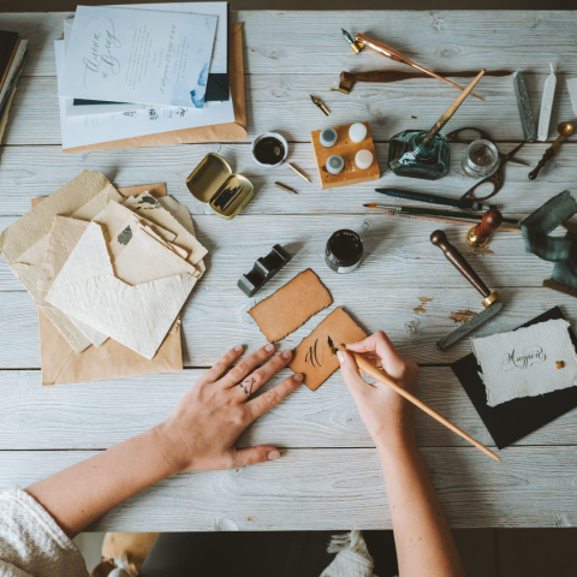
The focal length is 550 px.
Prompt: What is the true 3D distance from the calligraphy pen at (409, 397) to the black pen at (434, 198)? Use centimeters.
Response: 24.7 centimeters.

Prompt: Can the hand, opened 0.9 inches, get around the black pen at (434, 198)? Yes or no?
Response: Yes.

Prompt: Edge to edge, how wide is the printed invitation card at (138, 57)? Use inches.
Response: 4.4 inches.

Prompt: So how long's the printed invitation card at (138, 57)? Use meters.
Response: 0.176 meters.

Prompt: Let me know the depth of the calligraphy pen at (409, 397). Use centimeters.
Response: 52.7 centimeters.

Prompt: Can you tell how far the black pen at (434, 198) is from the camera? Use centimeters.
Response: 64.3 centimeters.

